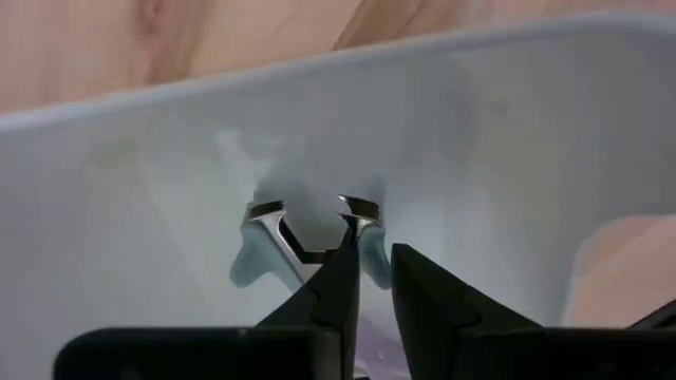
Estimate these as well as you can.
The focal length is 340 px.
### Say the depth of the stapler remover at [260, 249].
13.0 cm

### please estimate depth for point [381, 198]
13.1 cm

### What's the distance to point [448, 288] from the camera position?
7.4 cm

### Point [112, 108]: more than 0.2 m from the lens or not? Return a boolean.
false

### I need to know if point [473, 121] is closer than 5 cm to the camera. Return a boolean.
false

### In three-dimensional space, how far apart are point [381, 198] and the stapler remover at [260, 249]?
5.0 cm

